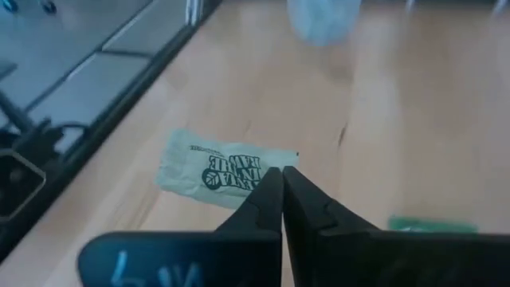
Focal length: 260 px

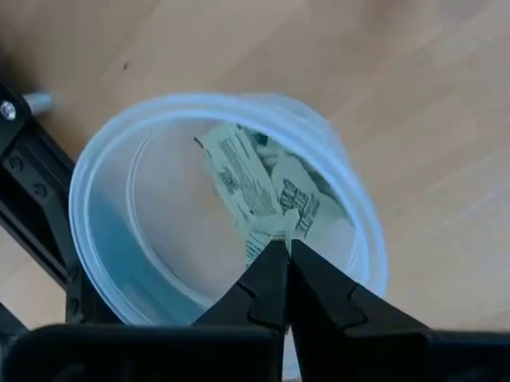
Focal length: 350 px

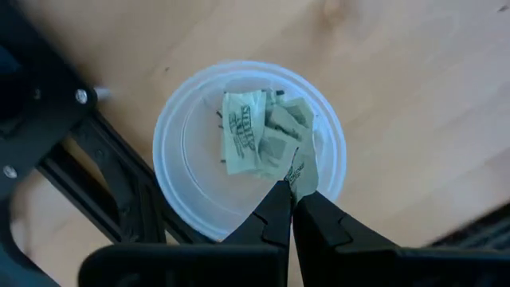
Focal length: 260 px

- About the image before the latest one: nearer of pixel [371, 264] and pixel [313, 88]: pixel [371, 264]
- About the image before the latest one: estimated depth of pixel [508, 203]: 166 mm
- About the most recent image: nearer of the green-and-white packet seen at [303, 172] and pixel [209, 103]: the green-and-white packet seen at [303, 172]
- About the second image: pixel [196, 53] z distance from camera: 170 mm
